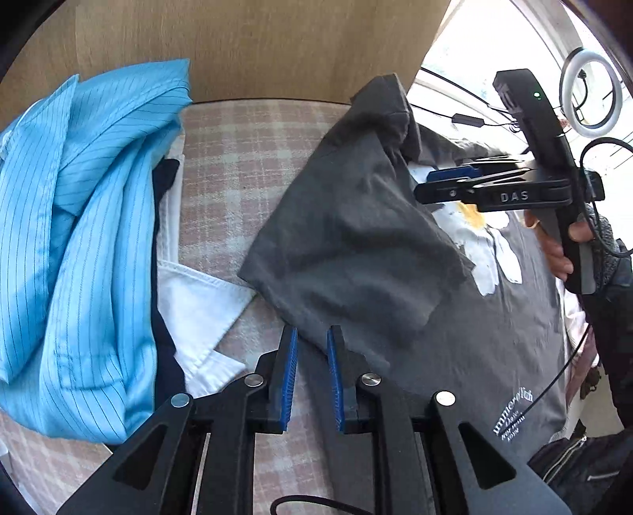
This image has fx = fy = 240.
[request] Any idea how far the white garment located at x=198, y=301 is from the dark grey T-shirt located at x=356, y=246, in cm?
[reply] 10.8
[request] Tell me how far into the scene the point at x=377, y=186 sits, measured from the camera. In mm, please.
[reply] 168
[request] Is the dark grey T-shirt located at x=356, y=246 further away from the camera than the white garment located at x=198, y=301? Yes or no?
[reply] Yes.
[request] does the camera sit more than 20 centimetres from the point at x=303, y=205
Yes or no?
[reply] No.
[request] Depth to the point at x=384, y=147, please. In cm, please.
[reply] 18.3
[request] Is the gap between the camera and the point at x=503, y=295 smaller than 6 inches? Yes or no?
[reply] No.
